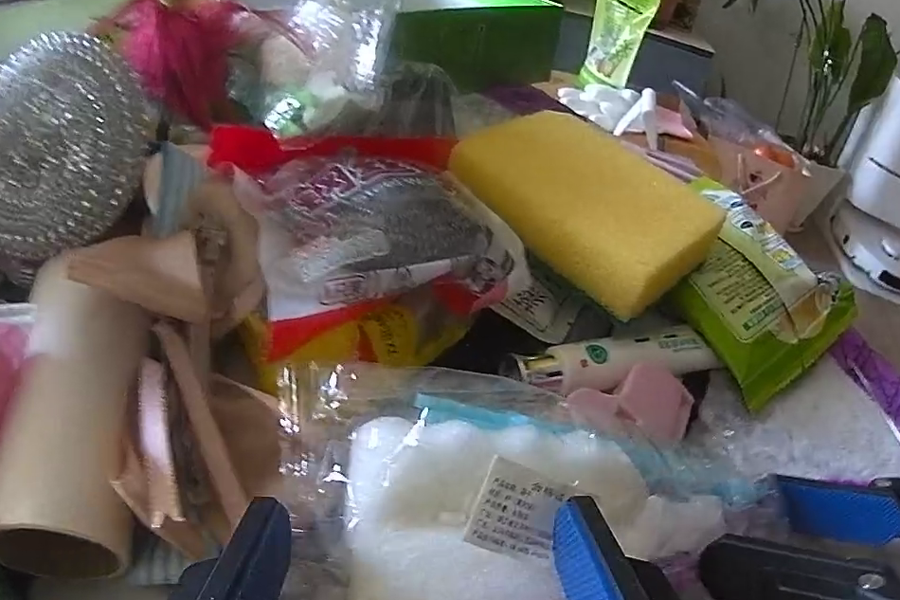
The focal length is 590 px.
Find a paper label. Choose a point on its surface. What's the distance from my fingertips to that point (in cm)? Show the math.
Where the fingertips would meet: at (424, 511), depth ≈ 13.1 cm
Paper label: at (514, 508), depth ≈ 11.3 cm
Ahead = object depth - fingertip depth = 11.3 - 13.1 = -1.8 cm
Right of the fingertips ≈ 1.8 cm
Down from the fingertips ≈ -0.5 cm
Straight-line distance = √(ahead² + right² + down²) = √((-1.8)² + 1.8² + (-0.5)²) = 2.6 cm
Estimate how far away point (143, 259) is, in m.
0.149
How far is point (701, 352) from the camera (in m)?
0.216
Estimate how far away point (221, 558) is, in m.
0.092
